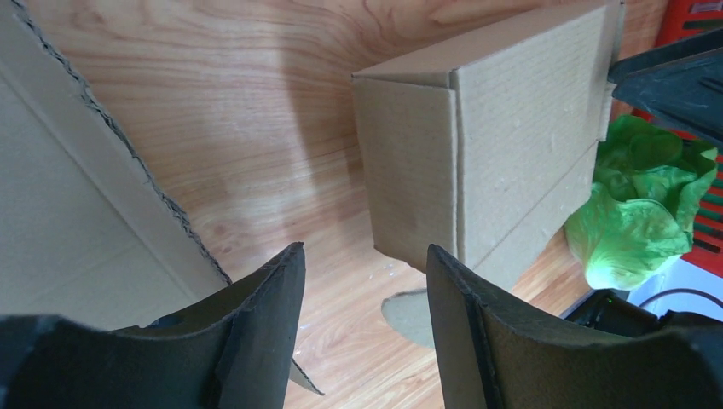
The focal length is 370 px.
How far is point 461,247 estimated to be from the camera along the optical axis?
0.154m

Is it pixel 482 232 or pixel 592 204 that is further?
pixel 592 204

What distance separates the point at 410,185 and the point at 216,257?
0.324 ft

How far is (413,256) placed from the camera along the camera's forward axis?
0.568 feet

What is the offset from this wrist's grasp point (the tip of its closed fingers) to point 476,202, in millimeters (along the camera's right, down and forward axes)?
(46, -20, 2)

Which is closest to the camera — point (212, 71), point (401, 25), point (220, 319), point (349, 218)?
point (220, 319)

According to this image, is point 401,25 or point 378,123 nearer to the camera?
point 378,123

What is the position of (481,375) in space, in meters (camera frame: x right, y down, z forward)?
(0.024, 0.036, 0.079)

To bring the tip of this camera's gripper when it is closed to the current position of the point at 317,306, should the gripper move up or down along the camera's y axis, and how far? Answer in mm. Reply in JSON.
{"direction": "down", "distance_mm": 42}

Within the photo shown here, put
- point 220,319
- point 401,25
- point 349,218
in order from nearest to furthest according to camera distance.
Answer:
point 220,319 → point 401,25 → point 349,218

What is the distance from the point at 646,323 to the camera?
466 mm

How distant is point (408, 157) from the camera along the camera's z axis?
5.84 inches

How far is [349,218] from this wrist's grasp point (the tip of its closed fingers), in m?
0.068

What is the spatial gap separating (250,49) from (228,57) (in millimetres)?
10

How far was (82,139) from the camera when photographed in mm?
131

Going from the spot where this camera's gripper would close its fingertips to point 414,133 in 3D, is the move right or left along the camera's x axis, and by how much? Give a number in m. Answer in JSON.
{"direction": "right", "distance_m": 0.019}

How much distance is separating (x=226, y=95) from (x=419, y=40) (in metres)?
0.111

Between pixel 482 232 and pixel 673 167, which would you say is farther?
pixel 673 167

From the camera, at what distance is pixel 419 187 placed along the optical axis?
152mm

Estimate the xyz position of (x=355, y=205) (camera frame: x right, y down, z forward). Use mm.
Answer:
(-7, -1, 215)

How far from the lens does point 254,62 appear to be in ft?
0.515

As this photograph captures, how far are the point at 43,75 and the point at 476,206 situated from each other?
161mm

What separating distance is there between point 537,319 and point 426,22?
17.6 cm

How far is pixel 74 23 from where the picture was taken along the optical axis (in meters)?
0.121

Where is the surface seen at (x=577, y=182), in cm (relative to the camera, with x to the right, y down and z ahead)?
(14.4, -1.7, 25.1)

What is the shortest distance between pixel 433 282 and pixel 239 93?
0.369 ft

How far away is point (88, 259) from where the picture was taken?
14.3 cm
